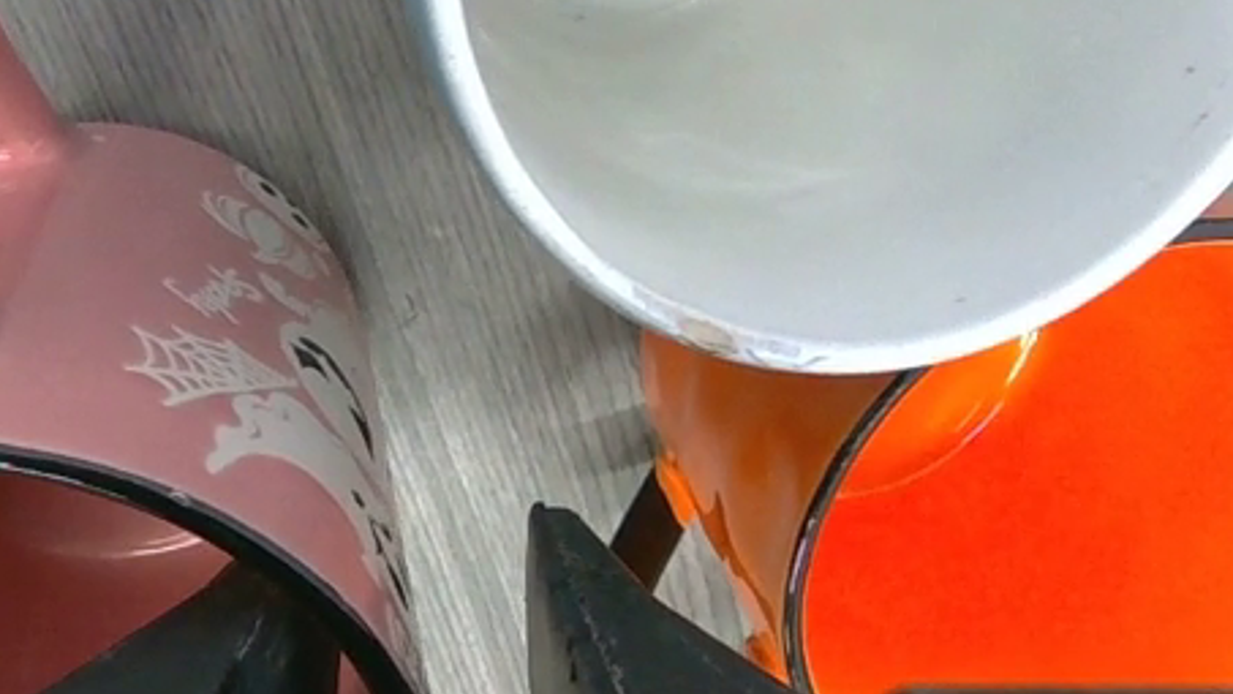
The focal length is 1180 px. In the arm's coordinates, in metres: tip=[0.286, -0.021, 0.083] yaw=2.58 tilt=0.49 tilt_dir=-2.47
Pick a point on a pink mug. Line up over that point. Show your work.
Pink mug: pixel (28, 417)
Spot straight below the gripper: (365, 338)
Error right in the image ≈ -0.038 m
Error up in the image ≈ 0.038 m (measured parallel to the ground, though from here the point appears below the landing spot)
Image right, in the arm's axes = (cos(yaw), sin(yaw)) = (cos(2.58), sin(2.58)) = (-0.846, 0.533)
Image up, in the arm's axes = (-sin(yaw), cos(yaw)) = (-0.533, -0.846)
Move = error right × image right + error up × image up = -0.038 × (-0.846, 0.533) + 0.038 × (-0.533, -0.846) = (0.012, -0.052) m
Target = tip + move = (0.286, -0.021) + (0.012, -0.052) = (0.298, -0.073) m
Length of the move = √(0.012² + (-0.052)²) = 0.053 m
Already lined up (within 0.02 m)? 0.053 ≥ 0.02, so no
